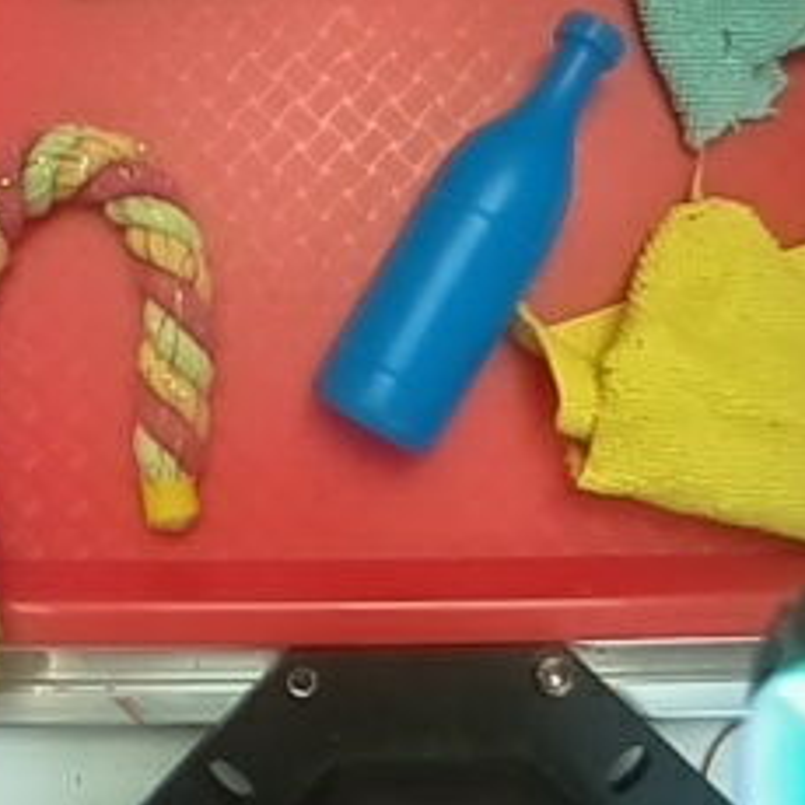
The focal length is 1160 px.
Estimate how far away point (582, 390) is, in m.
0.258
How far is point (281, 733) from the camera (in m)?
0.262
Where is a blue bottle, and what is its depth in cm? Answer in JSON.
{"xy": [470, 239], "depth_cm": 25.6}
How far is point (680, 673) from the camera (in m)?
0.277
